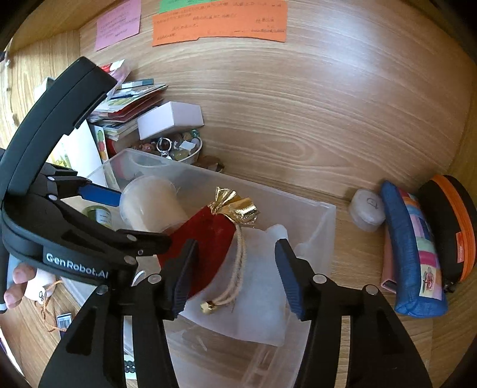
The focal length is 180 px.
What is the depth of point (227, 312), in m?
0.111
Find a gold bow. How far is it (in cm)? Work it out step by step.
Position in the image: (239, 210)
Edges: (229, 219), (239, 195)
Size in the image = √((239 - 229)² + (219 - 195)²) = 26 px
True size ≈ 1.9 cm
Distance = focal length · true size / size in the image = 180 · 1.9 / 26 = 13.2 cm
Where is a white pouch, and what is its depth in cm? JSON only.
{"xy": [255, 317], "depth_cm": 10.3}
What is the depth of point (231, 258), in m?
0.114
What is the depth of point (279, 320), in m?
0.098
